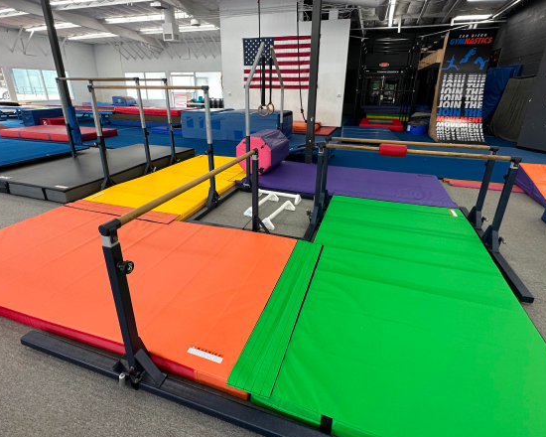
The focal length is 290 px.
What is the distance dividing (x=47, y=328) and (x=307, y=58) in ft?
30.7

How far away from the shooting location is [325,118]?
9467 mm

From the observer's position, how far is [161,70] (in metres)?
18.0

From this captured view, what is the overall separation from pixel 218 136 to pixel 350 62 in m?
9.77

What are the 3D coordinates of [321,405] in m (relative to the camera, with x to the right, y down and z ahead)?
(0.20, 0.78, 1.28)

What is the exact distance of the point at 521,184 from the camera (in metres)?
4.29

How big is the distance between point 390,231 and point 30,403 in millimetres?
2614

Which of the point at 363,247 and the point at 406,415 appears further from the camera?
the point at 363,247

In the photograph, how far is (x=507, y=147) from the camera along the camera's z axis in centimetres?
697

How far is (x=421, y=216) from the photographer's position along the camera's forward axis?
2937 millimetres

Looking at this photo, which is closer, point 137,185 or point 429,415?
point 429,415

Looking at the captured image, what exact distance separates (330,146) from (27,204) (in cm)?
375

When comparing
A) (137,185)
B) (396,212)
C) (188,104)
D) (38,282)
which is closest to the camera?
(38,282)

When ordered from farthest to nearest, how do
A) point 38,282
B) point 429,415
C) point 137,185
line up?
point 137,185 → point 38,282 → point 429,415

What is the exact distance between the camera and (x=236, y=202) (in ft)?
12.3

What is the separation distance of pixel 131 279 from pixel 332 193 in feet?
8.12

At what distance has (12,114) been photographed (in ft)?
37.8

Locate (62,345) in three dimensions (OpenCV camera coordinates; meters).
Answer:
(-1.17, 0.69, 1.65)

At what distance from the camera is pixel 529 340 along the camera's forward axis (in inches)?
62.9

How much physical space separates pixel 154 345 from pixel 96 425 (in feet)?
1.22

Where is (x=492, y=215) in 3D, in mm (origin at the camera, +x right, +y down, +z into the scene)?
(2618, -61, 3490)

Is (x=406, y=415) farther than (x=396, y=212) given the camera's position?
No

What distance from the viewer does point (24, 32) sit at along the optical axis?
14.2m
